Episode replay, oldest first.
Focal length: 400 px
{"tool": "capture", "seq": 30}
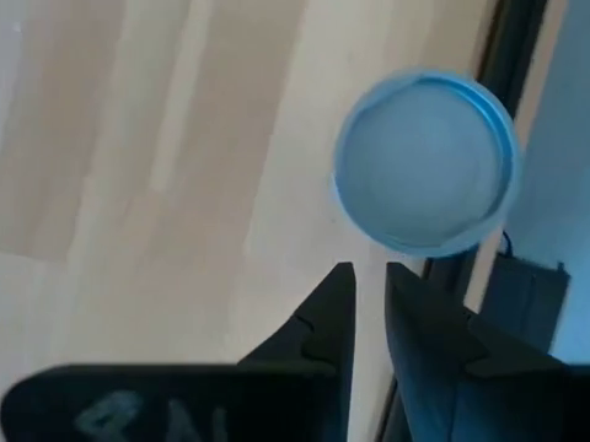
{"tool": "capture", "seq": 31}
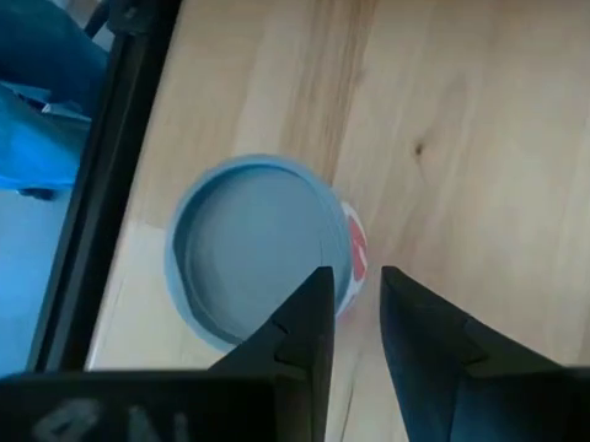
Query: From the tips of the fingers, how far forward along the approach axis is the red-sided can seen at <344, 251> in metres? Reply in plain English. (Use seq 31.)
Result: For the fingertips to be even with the red-sided can seen at <344, 251>, the arm must advance 0.007 m.
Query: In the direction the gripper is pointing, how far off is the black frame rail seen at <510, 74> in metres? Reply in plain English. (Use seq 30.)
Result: Measured along the approach axis, the fingertips are short of the black frame rail seen at <510, 74> by 0.118 m.
